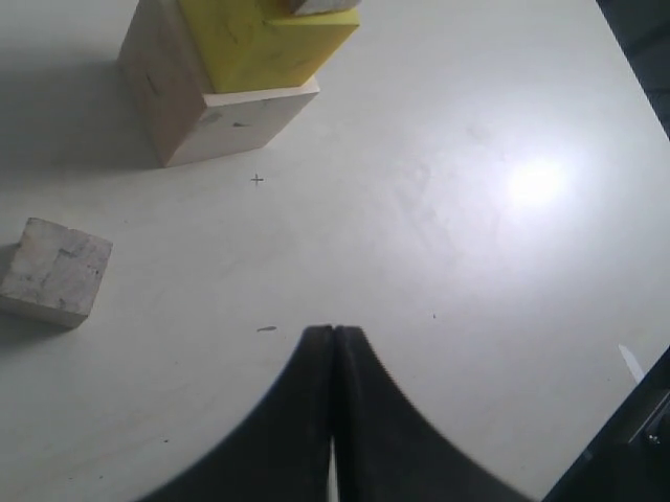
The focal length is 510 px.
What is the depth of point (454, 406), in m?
0.40
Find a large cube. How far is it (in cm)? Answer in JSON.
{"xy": [196, 124], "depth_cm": 28.5}
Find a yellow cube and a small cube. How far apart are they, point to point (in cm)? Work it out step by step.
Yellow cube: pixel (254, 46), depth ≈ 24.3 cm
Small cube: pixel (49, 284), depth ≈ 23.8 cm
Gap in the image plane ≈ 14.5 cm
Depth gap = 24.3 - 23.8 = 0.5 cm
Straight-line distance = sqrt(gap in the image plane^2 + depth gap^2) = sqrt(14.5^2 + 0.5^2) = 14.5 cm
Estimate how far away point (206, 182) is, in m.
0.34
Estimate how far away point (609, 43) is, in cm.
78.9
